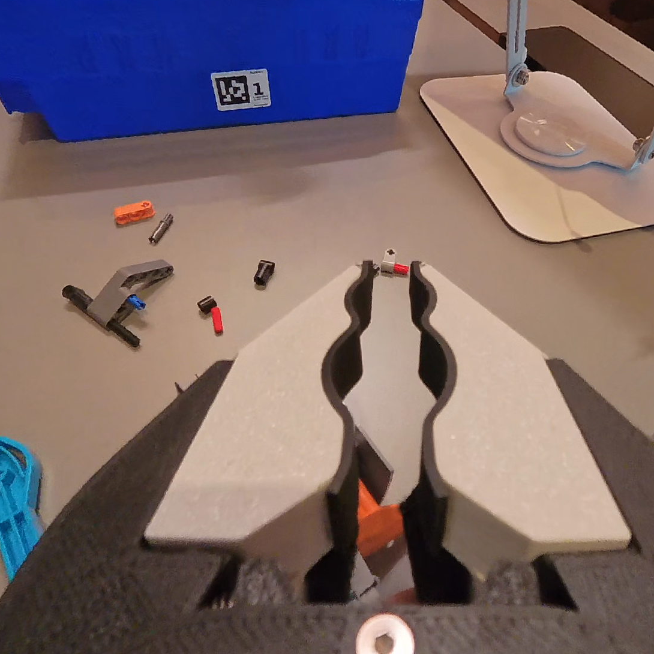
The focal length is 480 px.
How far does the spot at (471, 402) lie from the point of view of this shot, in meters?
approximately 0.082 m
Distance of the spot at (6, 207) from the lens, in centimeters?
approximately 34.0 cm
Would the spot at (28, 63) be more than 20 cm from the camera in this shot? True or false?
true
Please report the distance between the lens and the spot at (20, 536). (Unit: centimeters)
approximately 20.8 cm
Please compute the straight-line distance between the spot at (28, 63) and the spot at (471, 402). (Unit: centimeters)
approximately 36.8 cm
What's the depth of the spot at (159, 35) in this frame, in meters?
approximately 0.327 m
